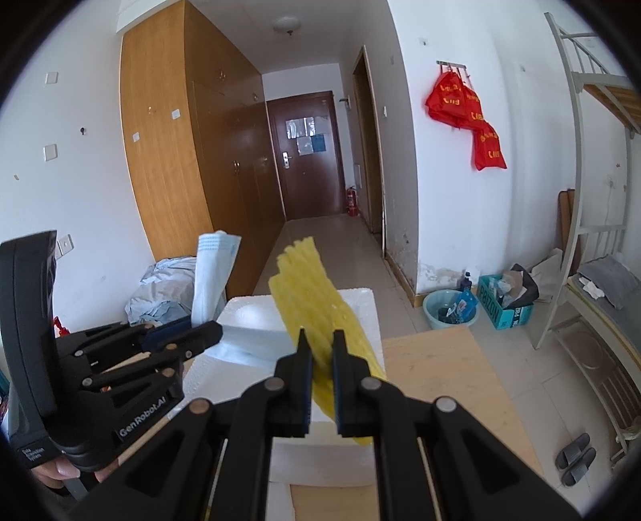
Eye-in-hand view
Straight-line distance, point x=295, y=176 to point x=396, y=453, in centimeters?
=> ~392.7 cm.
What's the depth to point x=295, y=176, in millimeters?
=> ~3629 mm.
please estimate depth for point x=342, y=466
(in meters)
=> ~0.149 m.
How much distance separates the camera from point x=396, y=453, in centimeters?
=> ~4.5 cm.
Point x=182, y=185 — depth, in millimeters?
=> ~1304 mm.
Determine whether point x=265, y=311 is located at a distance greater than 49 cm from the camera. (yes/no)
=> No.
